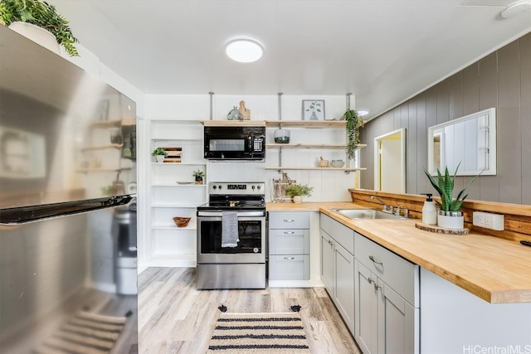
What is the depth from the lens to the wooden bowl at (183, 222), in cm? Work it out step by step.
Edges: (172, 219), (190, 219)
Real span parallel to the image plane: about 23.9 cm
Span in pixels = 190 - 172 = 18 px
Focal length: about 230 px
Depth = focal length * real span / span in pixels = 230 * 23.9 / 18 = 305.4 cm
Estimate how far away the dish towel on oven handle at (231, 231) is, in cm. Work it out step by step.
Edges: (230, 211), (230, 247)
Real span parallel to the image plane: about 39.0 cm
Span in pixels = 247 - 211 = 36 px
Depth = focal length * real span / span in pixels = 230 * 39.0 / 36 = 249.2 cm
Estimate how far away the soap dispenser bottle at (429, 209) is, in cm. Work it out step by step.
Edges: (430, 193), (429, 225)
Real span parallel to the image plane: about 21.2 cm
Span in pixels = sqrt((430 - 429)^2 + (225 - 193)^2) = 32 px
Depth = focal length * real span / span in pixels = 230 * 21.2 / 32 = 152.4 cm
